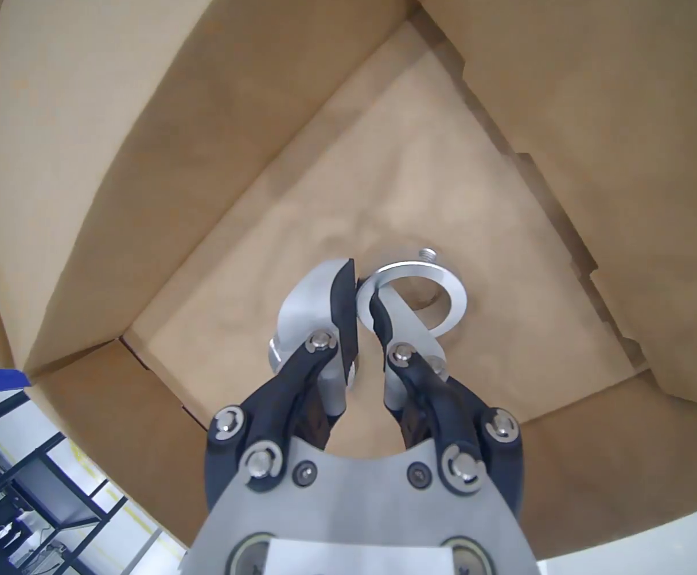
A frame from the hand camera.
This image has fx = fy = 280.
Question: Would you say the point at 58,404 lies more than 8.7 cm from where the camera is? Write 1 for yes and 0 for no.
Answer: 1

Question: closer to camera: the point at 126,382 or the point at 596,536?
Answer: The point at 596,536

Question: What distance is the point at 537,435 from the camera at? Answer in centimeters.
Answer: 14.5 cm

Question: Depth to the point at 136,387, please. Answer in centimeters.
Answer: 20.1 cm

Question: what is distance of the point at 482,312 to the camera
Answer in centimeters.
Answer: 14.1 cm

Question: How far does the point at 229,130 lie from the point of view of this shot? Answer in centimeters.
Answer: 10.1 cm

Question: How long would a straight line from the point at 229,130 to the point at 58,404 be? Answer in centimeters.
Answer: 20.0 cm

